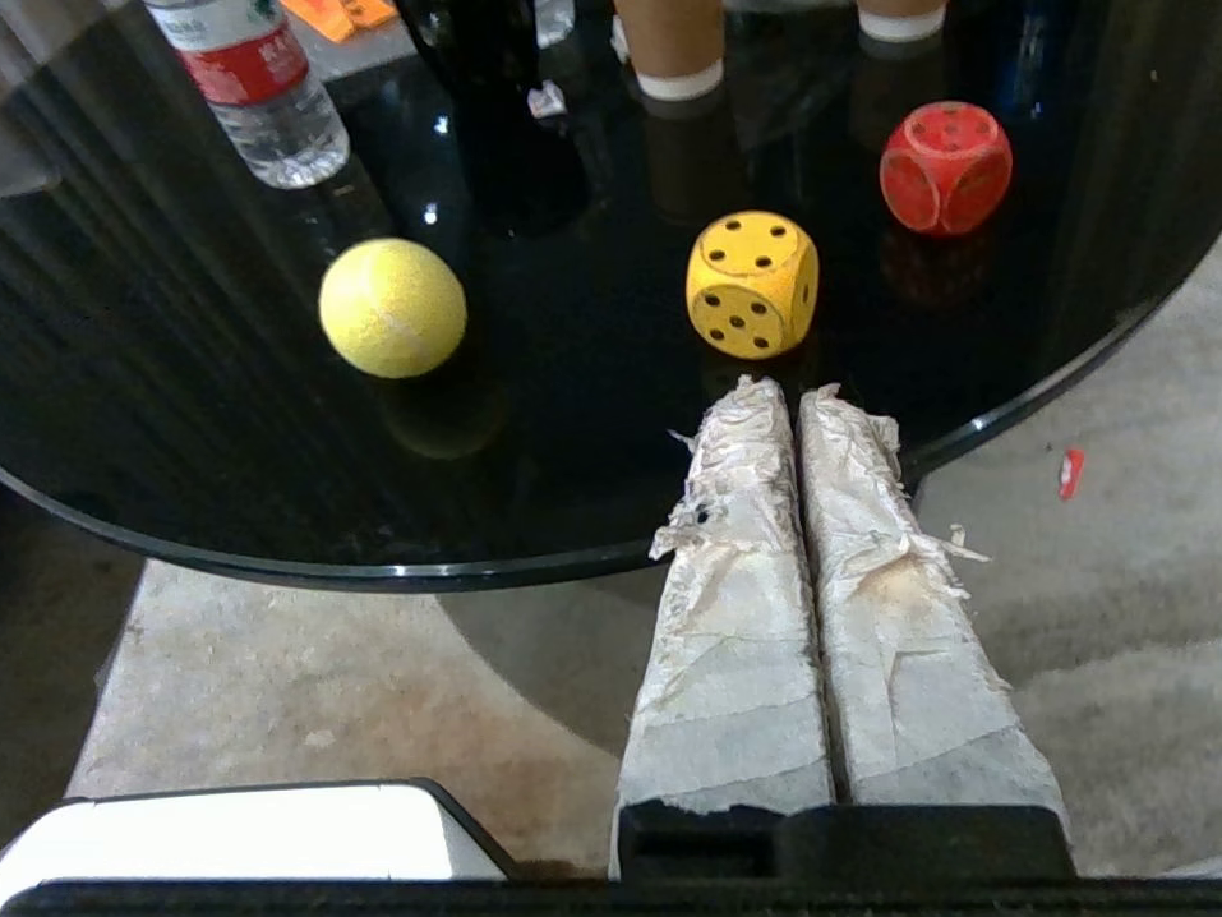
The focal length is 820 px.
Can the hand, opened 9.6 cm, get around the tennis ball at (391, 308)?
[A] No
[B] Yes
[B]
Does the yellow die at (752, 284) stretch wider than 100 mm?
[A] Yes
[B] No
[B]
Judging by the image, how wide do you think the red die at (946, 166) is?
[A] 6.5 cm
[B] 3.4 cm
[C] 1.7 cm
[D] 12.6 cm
[A]
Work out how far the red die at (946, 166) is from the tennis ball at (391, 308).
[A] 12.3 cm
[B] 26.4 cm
[B]
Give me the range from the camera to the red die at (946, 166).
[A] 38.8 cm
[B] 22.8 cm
[A]
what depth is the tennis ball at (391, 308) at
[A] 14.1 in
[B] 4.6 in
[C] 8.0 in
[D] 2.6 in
[A]
